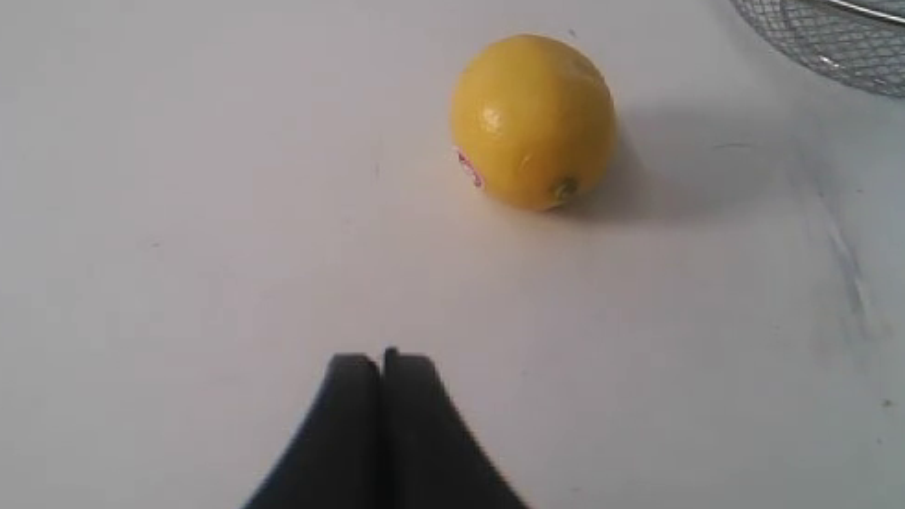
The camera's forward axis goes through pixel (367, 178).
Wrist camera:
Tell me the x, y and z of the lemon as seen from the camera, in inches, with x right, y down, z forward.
(2.1, -1.0, 11.4)
